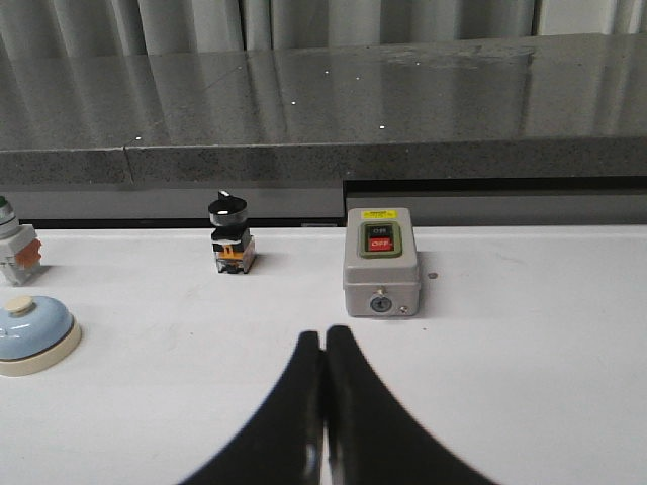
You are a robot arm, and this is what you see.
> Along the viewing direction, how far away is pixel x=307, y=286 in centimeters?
44.0 cm
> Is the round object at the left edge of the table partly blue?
Yes, it's light blue.
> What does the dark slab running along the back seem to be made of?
Polished stone, or something like it.
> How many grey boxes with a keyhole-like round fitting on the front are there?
One.
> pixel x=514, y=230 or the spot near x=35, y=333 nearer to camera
the spot near x=35, y=333
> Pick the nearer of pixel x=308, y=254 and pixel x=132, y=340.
pixel x=132, y=340
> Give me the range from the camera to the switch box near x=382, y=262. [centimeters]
37.4 cm
